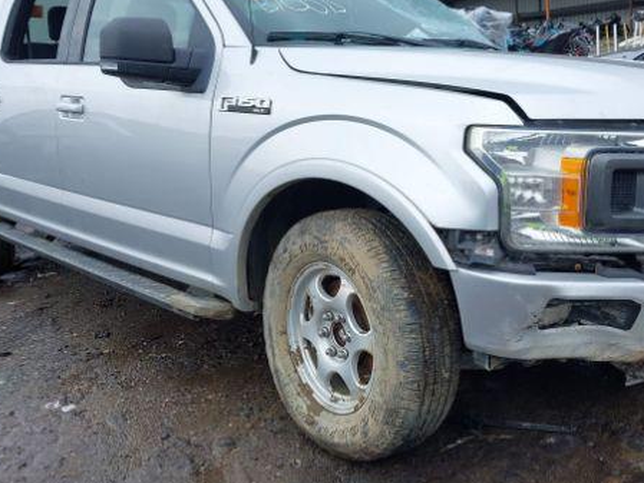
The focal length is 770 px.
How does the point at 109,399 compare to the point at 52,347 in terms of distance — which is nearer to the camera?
the point at 109,399

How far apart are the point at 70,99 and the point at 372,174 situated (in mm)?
1895

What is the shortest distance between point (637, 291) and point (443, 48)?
1.41 m

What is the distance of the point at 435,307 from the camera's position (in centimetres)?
234

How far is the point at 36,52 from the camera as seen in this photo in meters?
4.69

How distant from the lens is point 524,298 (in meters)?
2.12

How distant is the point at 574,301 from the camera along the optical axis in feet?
6.99

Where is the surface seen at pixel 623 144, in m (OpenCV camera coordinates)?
(0.84, -0.27, 2.12)

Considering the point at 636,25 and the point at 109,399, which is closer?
the point at 109,399

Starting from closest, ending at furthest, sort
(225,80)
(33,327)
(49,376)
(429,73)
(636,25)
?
(429,73) < (225,80) < (49,376) < (33,327) < (636,25)

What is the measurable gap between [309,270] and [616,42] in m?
15.1

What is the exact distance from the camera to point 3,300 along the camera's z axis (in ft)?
16.2

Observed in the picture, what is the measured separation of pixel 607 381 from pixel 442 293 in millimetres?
1186

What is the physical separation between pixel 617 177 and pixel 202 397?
196 centimetres

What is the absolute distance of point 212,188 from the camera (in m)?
2.92

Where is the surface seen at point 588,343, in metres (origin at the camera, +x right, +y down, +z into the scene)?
(0.76, 0.29, 2.20)

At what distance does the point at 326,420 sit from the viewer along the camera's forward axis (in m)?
2.67

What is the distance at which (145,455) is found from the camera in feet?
9.39

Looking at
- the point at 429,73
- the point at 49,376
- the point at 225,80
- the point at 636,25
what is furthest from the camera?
the point at 636,25

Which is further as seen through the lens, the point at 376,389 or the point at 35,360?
the point at 35,360

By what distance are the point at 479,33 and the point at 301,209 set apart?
1491 millimetres

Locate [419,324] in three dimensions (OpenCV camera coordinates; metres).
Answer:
(0.29, 0.25, 2.32)

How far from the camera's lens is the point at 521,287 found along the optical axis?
2.11 meters
